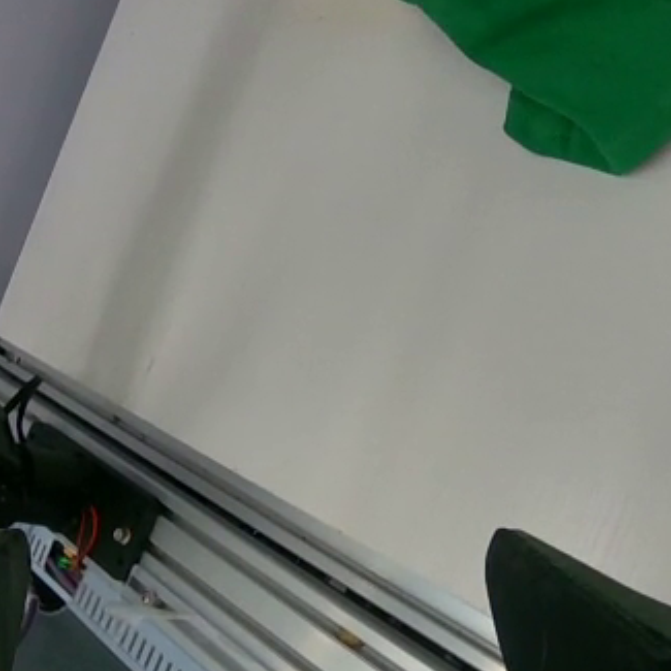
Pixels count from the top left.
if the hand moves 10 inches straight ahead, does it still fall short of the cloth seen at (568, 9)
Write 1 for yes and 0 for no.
1

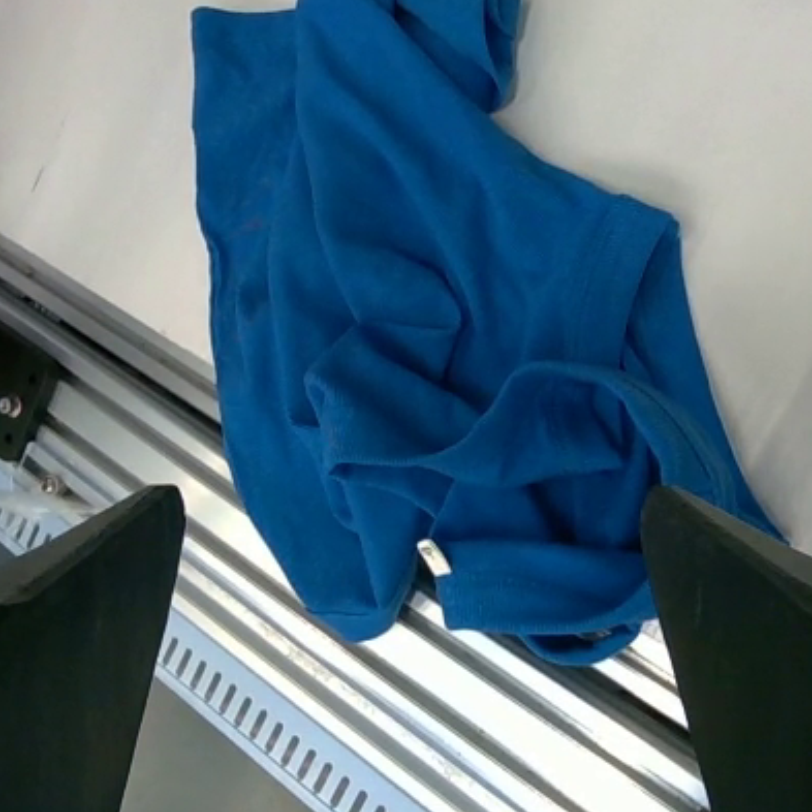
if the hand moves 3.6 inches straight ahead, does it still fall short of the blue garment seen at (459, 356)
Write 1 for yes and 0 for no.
1

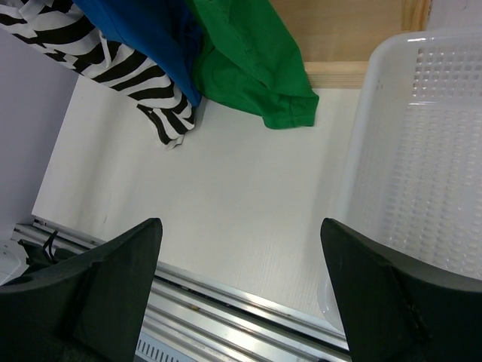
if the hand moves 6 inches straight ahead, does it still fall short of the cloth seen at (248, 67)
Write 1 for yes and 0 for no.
1

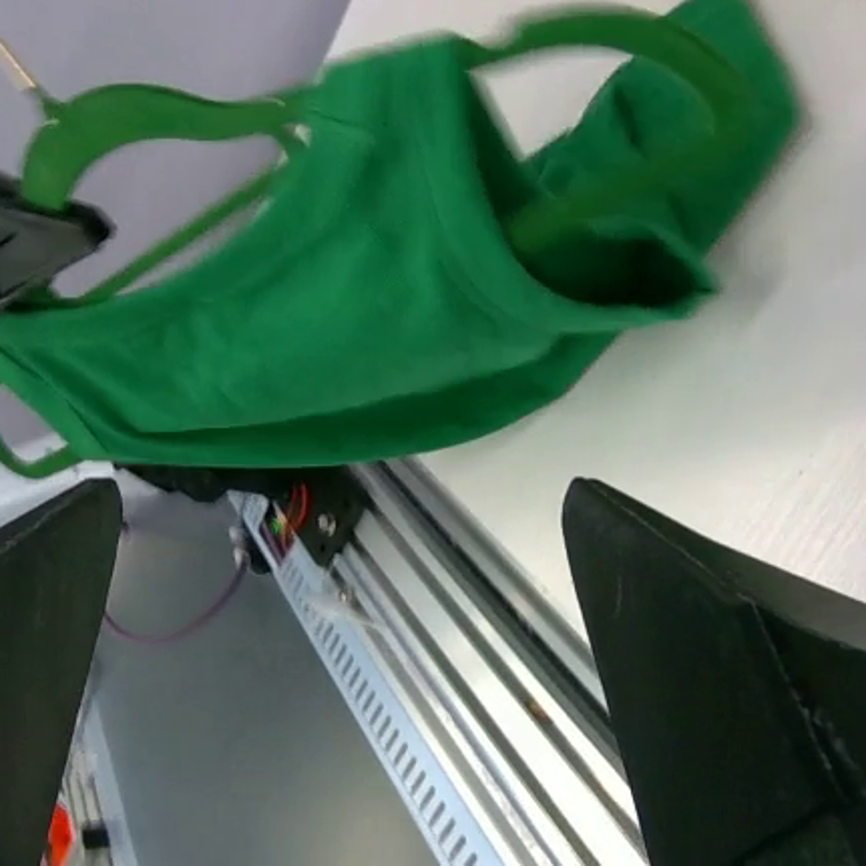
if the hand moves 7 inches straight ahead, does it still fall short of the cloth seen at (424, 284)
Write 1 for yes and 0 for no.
0

